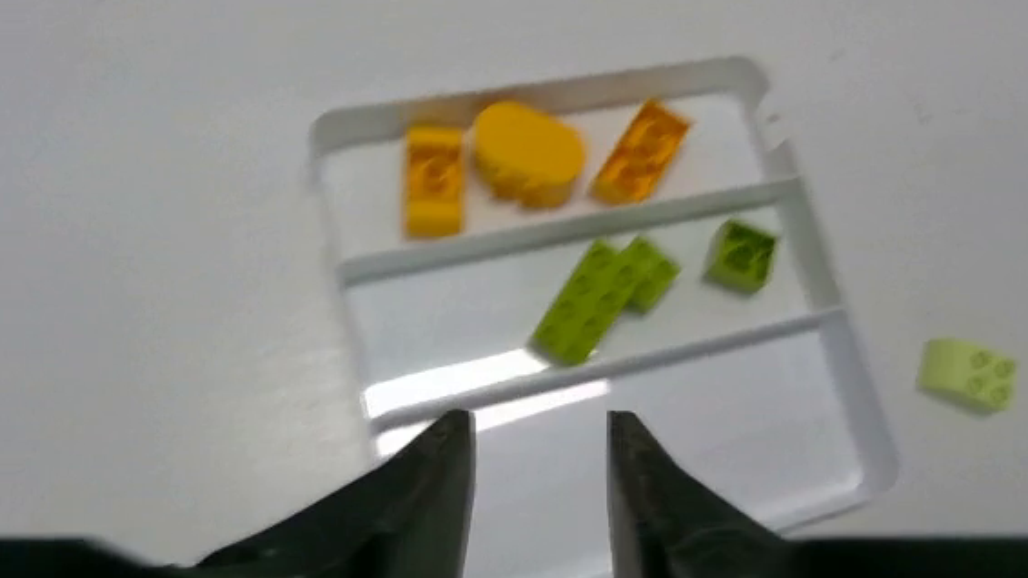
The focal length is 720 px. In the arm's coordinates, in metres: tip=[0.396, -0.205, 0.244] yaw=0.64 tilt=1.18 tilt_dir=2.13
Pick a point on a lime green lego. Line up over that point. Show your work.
Lime green lego: pixel (963, 373)
Going straight down, the gripper lands at: (469, 502)
Offset right in the image ≈ 0.283 m
Offset up in the image ≈ 0.077 m
Image right, in the arm's axes = (cos(yaw), sin(yaw)) = (cos(0.64), sin(0.64)) = (0.802, 0.597)
Image up, in the arm's axes = (-sin(yaw), cos(yaw)) = (-0.597, 0.802)
Move = offset right * image right + offset up * image up = 0.283 * (0.802, 0.597) + 0.077 * (-0.597, 0.802) = (0.181, 0.231) m
Goal = tip + move = (0.396, -0.205) + (0.181, 0.231) = (0.577, 0.026) m
Length of the move = sqrt(0.181^2 + 0.231^2) = 0.293 m
Lined up before moving (within 0.02 m)? 0.293 >= 0.02, so no
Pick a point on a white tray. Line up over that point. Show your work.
White tray: pixel (752, 388)
Going straight down, the gripper lands at: (469, 502)
Offset right in the image ≈ 0.157 m
Offset up in the image ≈ 0.067 m
Image right, in the arm's axes = (cos(yaw), sin(yaw)) = (cos(0.64), sin(0.64)) = (0.802, 0.597)
Image up, in the arm's axes = (-sin(yaw), cos(yaw)) = (-0.597, 0.802)
Move = offset right * image right + offset up * image up = 0.157 * (0.802, 0.597) + 0.067 * (-0.597, 0.802) = (0.086, 0.147) m
Goal = tip + move = (0.396, -0.205) + (0.086, 0.147) = (0.482, -0.058) m
Length of the move = sqrt(0.086^2 + 0.147^2) = 0.170 m
Lined up before moving (within 0.02 m)? 0.170 >= 0.02, so no
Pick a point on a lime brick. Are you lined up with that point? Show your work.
Lime brick: pixel (741, 257)
Going straight down, the gripper lands at: (469, 502)
Offset right in the image ≈ 0.149 m
Offset up in the image ≈ 0.140 m
Image right, in the arm's axes = (cos(yaw), sin(yaw)) = (cos(0.64), sin(0.64)) = (0.802, 0.597)
Image up, in the arm's axes = (-sin(yaw), cos(yaw)) = (-0.597, 0.802)
Move = offset right * image right + offset up * image up = 0.149 * (0.802, 0.597) + 0.140 * (-0.597, 0.802) = (0.036, 0.201) m
Goal = tip + move = (0.396, -0.205) + (0.036, 0.201) = (0.432, -0.004) m
Length of the move = sqrt(0.036^2 + 0.201^2) = 0.204 m
Lined up (within 0.02 m)? 0.204 >= 0.02, so no
